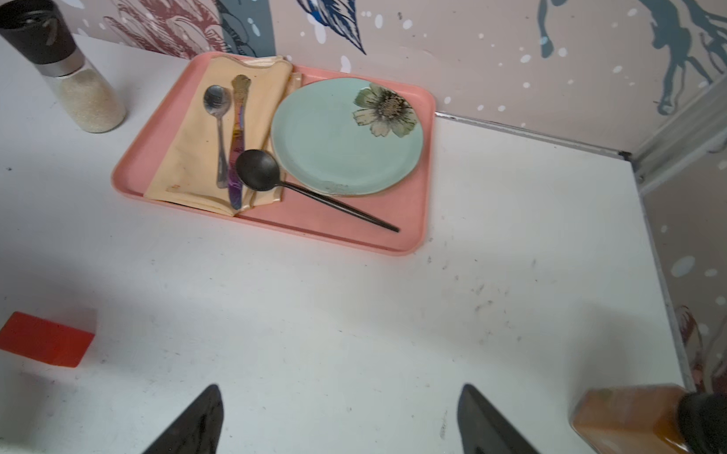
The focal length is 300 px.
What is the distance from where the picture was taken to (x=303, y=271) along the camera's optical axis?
1.045ft

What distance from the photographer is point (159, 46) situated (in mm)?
489

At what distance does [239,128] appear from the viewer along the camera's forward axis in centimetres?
39.2

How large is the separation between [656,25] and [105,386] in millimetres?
656

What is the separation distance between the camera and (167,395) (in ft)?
0.820

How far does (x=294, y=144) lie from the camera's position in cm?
38.1

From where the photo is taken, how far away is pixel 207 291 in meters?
0.297

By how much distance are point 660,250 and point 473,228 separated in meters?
0.280

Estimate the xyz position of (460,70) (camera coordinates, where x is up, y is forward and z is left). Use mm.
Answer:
(206, 435, -135)

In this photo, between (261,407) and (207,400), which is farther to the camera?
(261,407)

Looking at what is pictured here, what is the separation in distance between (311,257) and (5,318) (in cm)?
30.3

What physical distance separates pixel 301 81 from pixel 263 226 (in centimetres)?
23.7

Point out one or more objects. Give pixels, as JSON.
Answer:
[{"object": "black lid", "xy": [724, 437]}]

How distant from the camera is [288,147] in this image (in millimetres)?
376

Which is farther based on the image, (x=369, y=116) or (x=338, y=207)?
(x=369, y=116)

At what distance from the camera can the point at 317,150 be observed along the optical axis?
38.6 centimetres

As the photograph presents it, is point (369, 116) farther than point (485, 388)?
Yes

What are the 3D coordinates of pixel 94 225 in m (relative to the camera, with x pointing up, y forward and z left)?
(0.002, 0.317, 0.310)
